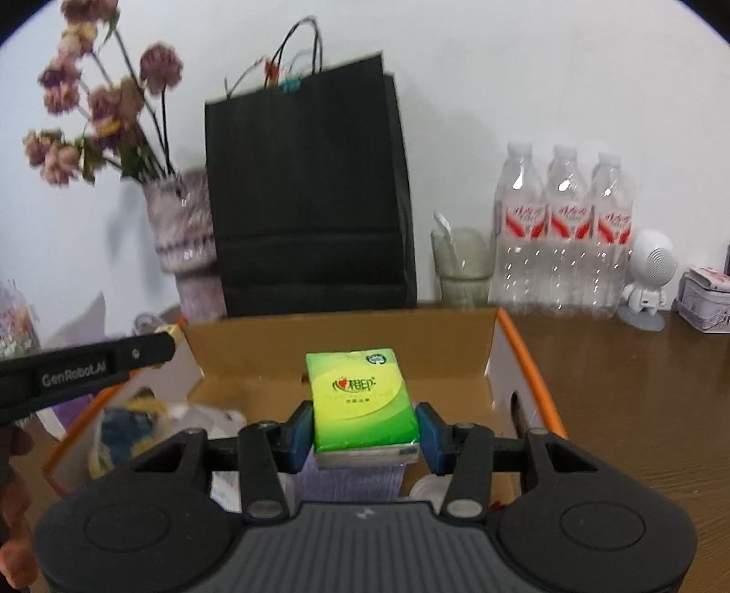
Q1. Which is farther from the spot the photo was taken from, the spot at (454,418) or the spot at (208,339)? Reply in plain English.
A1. The spot at (208,339), by depth.

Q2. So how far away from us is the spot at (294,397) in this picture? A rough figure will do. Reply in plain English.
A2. I'd estimate 32cm.

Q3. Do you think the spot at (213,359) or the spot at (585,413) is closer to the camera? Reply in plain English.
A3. the spot at (585,413)

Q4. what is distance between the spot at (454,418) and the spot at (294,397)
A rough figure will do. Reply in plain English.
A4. Roughly 15cm.

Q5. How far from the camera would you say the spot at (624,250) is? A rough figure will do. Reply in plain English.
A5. Maybe 34cm.

